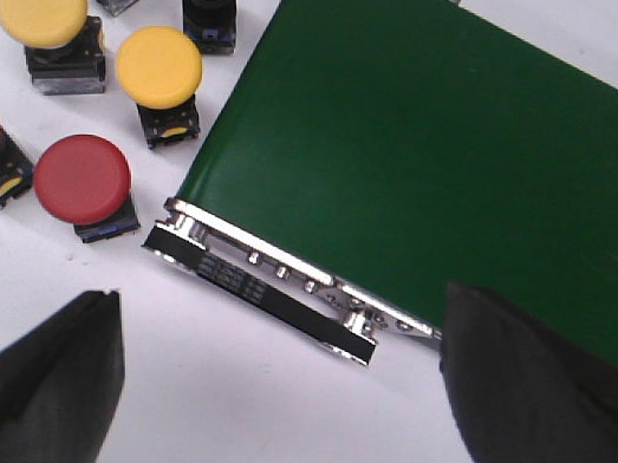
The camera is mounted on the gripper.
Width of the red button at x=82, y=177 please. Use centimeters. about 3.8 cm
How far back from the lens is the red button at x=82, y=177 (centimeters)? about 24.2 cm
